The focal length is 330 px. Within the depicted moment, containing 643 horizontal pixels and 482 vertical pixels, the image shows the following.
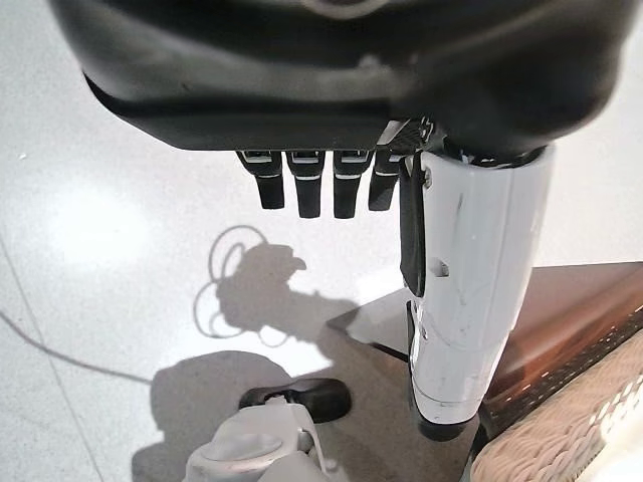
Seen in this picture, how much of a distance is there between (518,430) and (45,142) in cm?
76.3

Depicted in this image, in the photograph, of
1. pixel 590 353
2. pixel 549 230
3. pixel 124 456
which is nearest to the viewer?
pixel 590 353

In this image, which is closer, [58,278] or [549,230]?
[58,278]

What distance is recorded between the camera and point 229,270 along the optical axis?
1.874 feet

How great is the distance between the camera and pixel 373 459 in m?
0.55

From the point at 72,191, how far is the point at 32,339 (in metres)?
0.24

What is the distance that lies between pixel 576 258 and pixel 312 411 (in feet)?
2.10

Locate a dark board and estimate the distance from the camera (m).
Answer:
[563,312], 0.315 m

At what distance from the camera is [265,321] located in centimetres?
56.5

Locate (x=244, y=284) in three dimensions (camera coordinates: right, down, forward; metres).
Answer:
(-0.151, 0.086, 0.571)

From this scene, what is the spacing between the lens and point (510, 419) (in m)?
0.25

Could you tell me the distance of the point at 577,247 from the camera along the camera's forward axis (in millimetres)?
719

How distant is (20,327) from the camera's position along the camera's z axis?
48.3cm

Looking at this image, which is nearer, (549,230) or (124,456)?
(124,456)

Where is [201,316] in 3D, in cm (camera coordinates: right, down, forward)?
(-21.5, 13.5, 54.4)

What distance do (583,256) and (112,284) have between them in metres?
0.93

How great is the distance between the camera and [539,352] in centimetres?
28.4

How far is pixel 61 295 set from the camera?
505 mm
